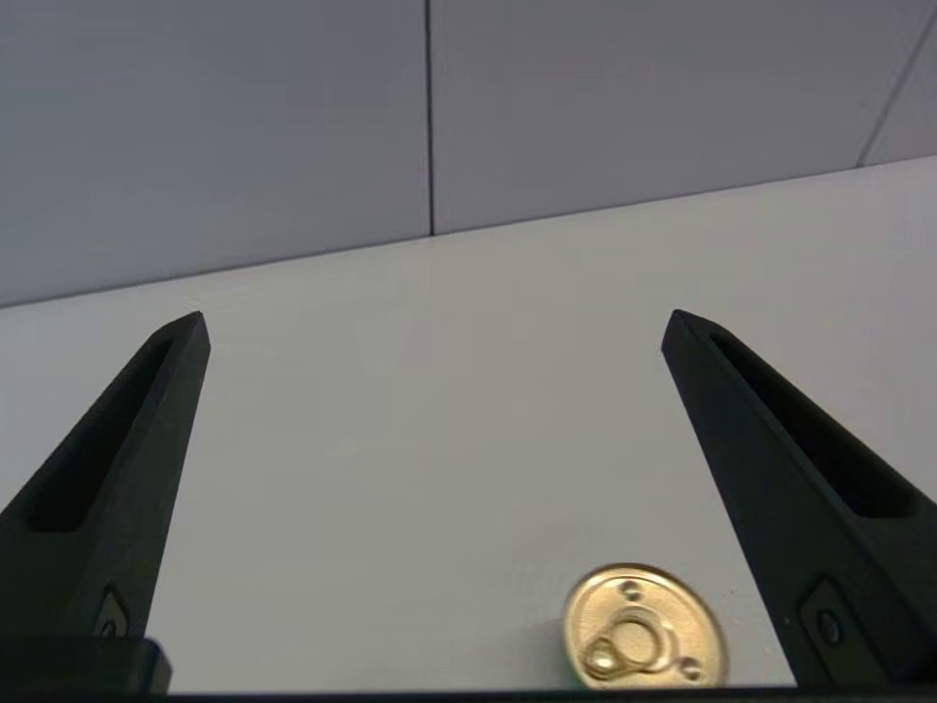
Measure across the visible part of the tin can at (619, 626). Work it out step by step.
True size ≈ 6.5 cm
Edges: (563, 626), (717, 626)
Apparent size = 717 − 563 = 154 px
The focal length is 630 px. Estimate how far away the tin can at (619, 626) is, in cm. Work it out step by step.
Distance from the camera = focal length × true size ÷ apparent size = 630 × 6.5 ÷ 154 = 26.6 cm
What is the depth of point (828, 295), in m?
0.468
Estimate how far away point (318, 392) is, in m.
0.432
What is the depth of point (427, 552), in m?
0.341
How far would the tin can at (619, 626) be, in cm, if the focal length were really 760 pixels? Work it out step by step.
Distance from the camera = focal length × true size ÷ apparent size = 760 × 6.5 ÷ 154 = 32.1 cm
